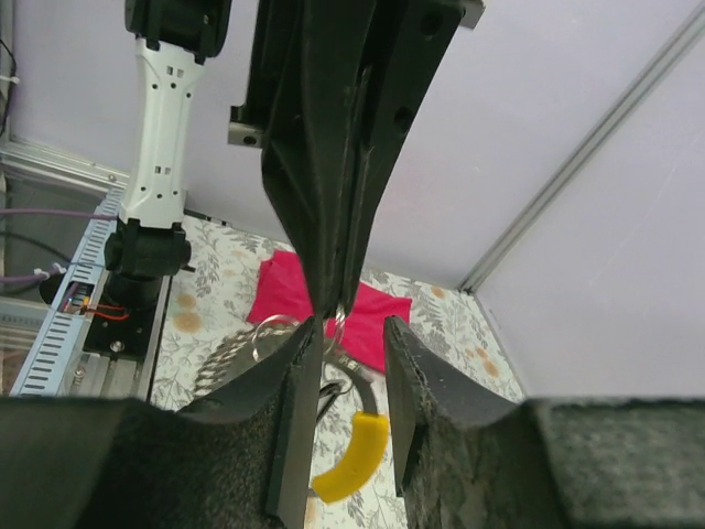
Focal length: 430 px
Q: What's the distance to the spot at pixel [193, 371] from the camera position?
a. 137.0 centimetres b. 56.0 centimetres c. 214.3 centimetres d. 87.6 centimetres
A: b.
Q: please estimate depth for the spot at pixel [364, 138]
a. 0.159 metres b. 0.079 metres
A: a.
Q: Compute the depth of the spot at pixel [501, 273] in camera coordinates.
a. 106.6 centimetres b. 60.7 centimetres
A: a.
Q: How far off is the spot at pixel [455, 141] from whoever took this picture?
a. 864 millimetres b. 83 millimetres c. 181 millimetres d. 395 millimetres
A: a.
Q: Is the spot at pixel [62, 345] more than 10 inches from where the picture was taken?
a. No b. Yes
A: b.
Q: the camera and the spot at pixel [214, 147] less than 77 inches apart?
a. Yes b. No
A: a.
